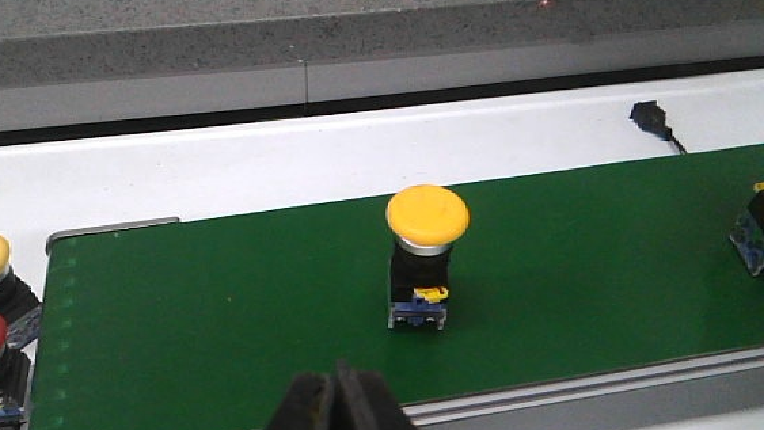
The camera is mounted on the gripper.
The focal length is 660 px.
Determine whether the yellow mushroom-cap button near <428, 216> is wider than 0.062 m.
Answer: nope
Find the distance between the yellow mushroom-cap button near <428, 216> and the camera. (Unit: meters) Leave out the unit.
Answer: 0.301
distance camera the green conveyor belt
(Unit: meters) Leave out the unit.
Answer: 0.381
